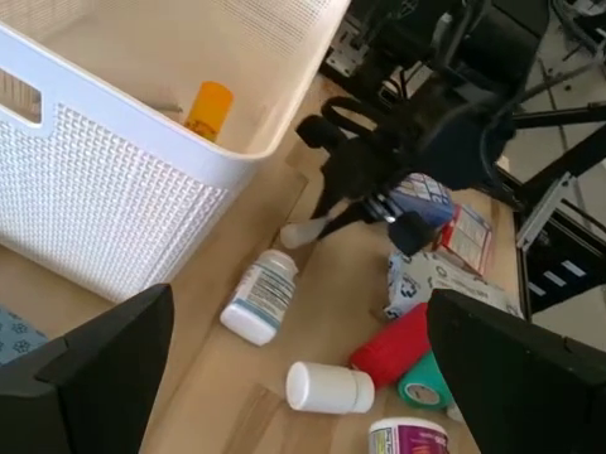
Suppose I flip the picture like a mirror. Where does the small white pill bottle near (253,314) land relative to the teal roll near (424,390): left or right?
right
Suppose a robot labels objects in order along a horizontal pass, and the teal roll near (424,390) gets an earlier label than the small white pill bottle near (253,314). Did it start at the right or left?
right
